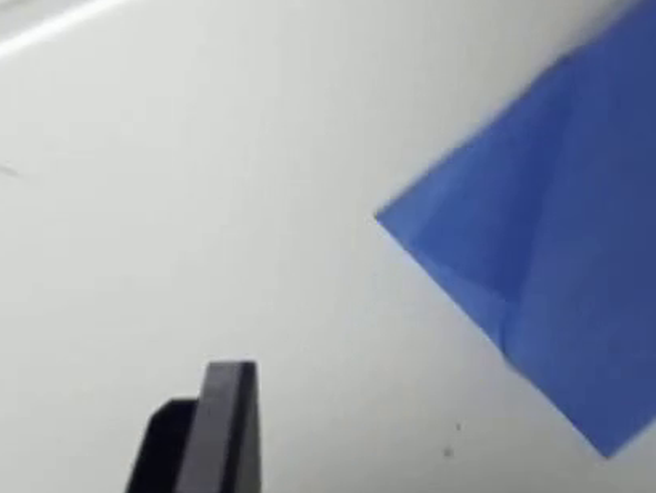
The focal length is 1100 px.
| the table at (47, 233) depth estimate (mm) | 444 |
| nearer item, the surface at (445, 488) vs the surface at (427, 79) | surface at (427, 79) |
| range to the surface at (18, 140) (mm) | 421 |
| the table at (47, 233) / the surface at (279, 121) distance (mm) | 105 |
| the surface at (100, 418) z distance from camera (mm) | 502 |
| the surface at (279, 121) depth value (mm) | 454 |
